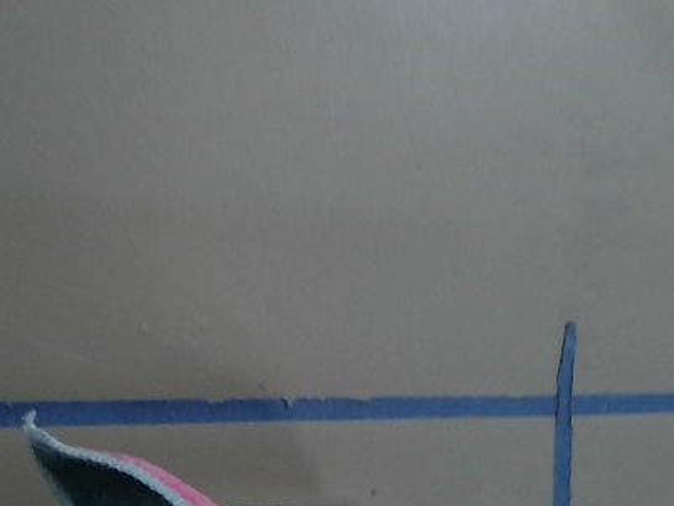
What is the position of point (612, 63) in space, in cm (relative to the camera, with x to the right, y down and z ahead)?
(14.1, -9.8, 41.3)

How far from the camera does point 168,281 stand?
32.5 cm

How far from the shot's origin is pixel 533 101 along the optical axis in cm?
39.4

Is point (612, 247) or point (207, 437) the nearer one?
point (207, 437)

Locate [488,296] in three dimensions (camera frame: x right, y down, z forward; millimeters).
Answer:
(73, 21, 380)

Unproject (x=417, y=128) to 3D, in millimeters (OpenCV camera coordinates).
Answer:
(38, -58, 370)

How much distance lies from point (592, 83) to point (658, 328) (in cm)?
13.2

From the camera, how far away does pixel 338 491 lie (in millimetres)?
347

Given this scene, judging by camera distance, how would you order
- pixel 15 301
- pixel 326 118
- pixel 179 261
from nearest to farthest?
pixel 15 301
pixel 179 261
pixel 326 118

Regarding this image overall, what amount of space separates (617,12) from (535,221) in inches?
4.76

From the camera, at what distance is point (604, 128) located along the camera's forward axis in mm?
409

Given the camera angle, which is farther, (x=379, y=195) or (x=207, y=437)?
(x=379, y=195)

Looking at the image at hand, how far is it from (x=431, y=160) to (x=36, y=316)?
0.623 feet

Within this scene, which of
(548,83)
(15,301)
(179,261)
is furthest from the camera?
(548,83)

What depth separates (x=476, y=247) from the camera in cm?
37.9

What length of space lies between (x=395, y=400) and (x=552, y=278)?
0.103m

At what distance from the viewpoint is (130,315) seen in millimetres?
319

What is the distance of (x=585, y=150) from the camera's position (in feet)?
1.326

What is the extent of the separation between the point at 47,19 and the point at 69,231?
0.086m

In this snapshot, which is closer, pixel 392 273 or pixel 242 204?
pixel 242 204

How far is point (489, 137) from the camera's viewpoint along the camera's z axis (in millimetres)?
384

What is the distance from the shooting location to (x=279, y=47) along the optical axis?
13.70 inches

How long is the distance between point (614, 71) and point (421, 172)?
12.5 cm
